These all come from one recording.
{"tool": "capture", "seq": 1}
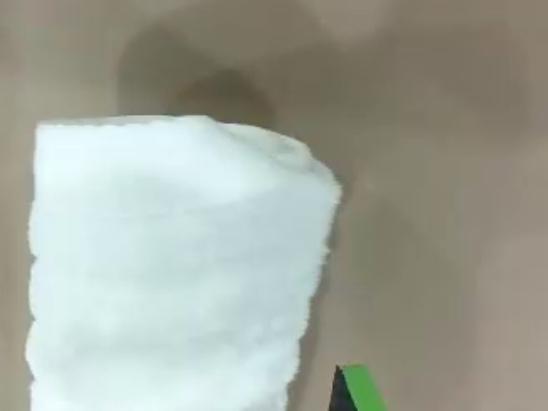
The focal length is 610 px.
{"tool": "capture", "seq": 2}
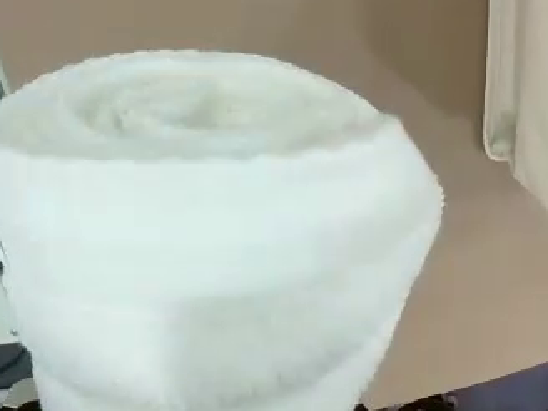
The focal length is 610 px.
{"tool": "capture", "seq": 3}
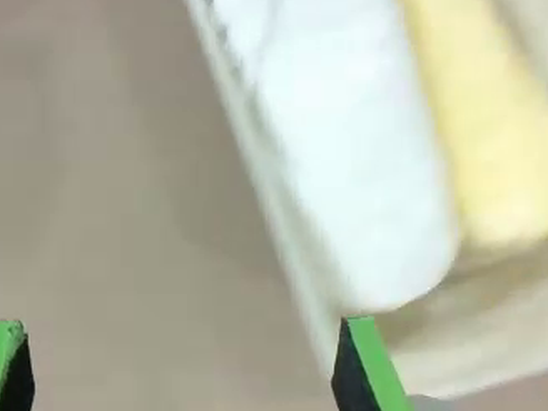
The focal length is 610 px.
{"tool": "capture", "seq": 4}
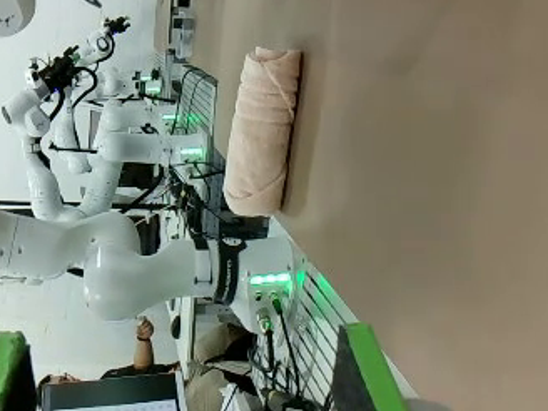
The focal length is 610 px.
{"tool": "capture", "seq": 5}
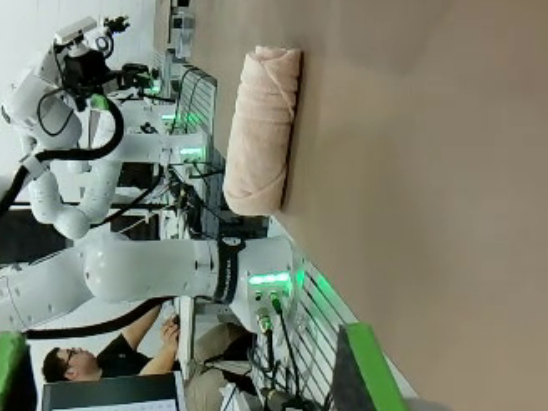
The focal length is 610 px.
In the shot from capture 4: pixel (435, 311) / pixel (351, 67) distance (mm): 275
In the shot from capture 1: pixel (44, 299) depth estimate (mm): 146
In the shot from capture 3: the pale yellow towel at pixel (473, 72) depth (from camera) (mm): 305
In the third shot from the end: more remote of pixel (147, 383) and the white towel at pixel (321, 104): pixel (147, 383)
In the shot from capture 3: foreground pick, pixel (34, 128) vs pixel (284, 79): pixel (284, 79)
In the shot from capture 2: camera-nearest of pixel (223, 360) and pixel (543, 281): pixel (223, 360)
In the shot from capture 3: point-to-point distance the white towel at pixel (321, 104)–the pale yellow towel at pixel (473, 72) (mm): 96
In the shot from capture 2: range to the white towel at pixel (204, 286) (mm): 71
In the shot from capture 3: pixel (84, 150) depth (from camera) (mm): 414
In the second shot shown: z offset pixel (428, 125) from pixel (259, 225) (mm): 345
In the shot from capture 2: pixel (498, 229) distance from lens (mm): 483
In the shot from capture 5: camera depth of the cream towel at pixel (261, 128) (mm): 740
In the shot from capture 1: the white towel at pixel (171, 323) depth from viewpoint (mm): 147
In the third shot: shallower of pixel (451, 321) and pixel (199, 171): pixel (451, 321)
